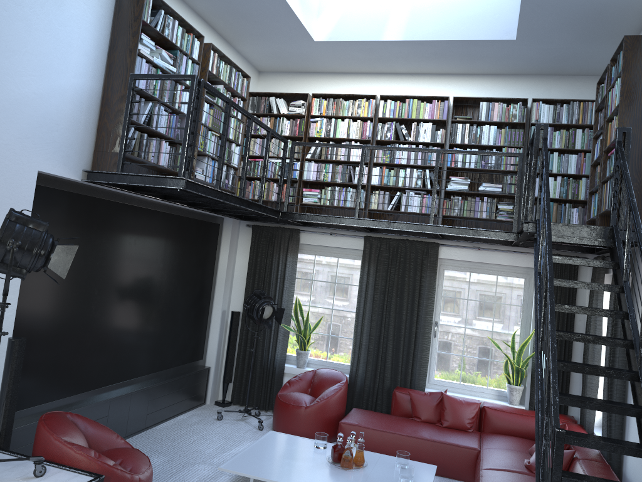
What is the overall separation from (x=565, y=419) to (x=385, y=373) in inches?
79.3

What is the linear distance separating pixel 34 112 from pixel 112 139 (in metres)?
0.69

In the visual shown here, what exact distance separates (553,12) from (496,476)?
4.17m

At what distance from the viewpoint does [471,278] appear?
684 centimetres

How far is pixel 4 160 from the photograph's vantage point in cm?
386

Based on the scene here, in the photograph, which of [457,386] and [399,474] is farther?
[457,386]

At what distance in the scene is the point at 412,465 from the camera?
4729 millimetres

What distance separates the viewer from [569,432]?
3.18 meters

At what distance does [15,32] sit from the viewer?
12.7 feet

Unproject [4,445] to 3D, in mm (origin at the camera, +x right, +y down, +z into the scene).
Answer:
(-2165, 1549, 3802)

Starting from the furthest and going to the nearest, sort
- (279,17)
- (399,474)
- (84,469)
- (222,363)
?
(222,363), (279,17), (399,474), (84,469)

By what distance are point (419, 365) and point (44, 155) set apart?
465 centimetres

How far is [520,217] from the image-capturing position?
21.7 feet

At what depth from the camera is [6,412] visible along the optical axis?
3794 mm

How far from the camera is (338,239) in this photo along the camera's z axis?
7.22m

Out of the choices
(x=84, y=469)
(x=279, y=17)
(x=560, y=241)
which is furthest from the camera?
(x=279, y=17)

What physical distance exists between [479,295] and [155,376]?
12.8 ft

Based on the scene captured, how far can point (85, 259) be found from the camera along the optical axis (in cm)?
491

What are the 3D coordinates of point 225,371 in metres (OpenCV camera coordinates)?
(-1.24, 1.98, 7.21)

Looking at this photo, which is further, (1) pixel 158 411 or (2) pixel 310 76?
(2) pixel 310 76

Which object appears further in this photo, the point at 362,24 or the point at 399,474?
the point at 362,24

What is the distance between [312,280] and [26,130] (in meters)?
4.19

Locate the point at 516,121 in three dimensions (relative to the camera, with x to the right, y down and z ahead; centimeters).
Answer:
(228, -114, 650)
